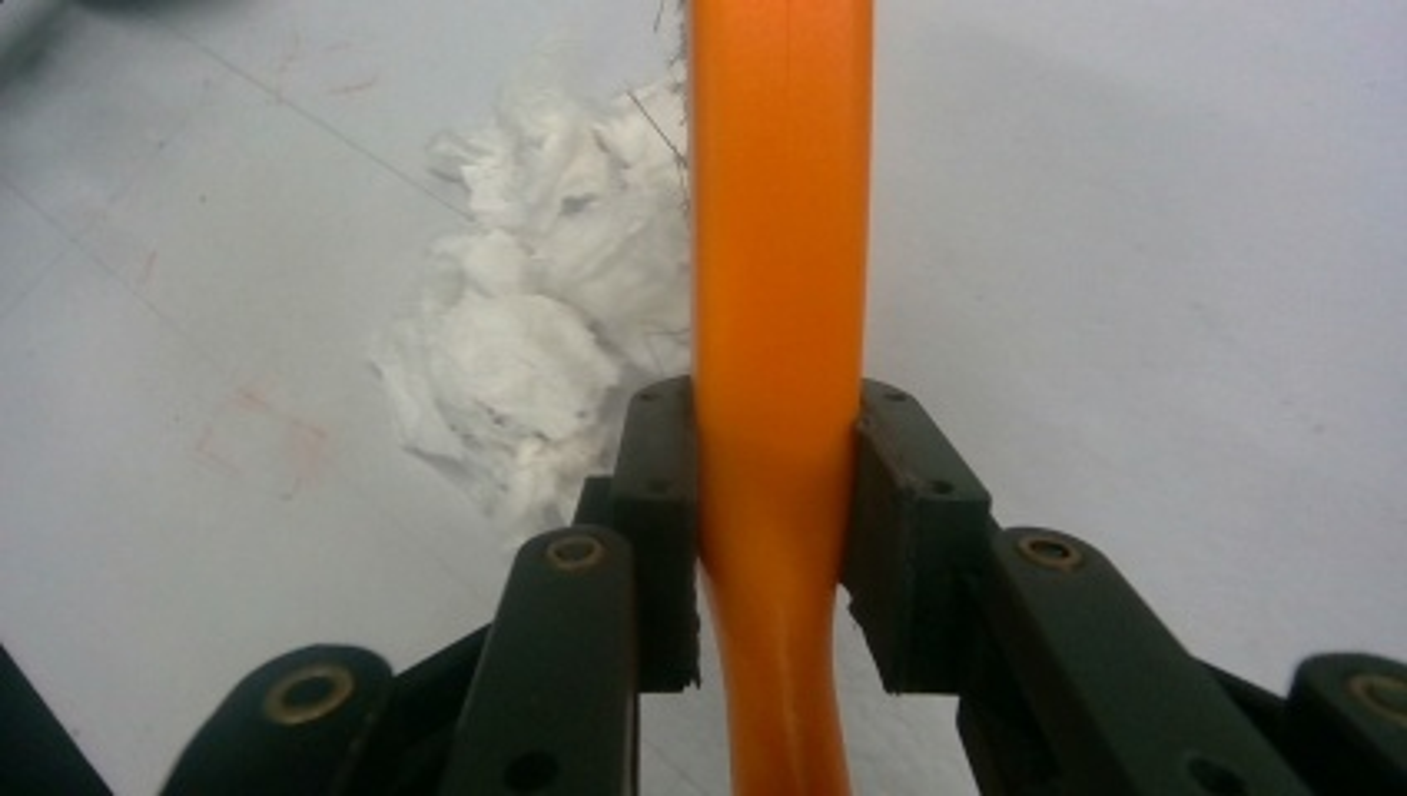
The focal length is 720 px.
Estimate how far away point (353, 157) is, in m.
0.265
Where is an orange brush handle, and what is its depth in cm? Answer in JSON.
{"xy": [778, 51], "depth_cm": 8.1}
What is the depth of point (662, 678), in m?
0.078
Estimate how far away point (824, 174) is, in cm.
8.4
